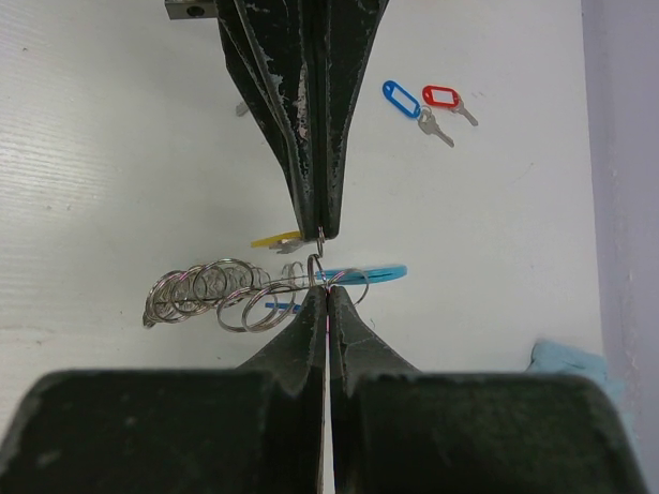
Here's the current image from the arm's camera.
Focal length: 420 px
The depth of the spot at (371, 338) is 97mm.
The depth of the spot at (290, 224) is 336mm.
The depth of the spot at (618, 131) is 592mm.
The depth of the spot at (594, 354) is 488mm.
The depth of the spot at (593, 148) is 601mm.
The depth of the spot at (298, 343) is 92mm.
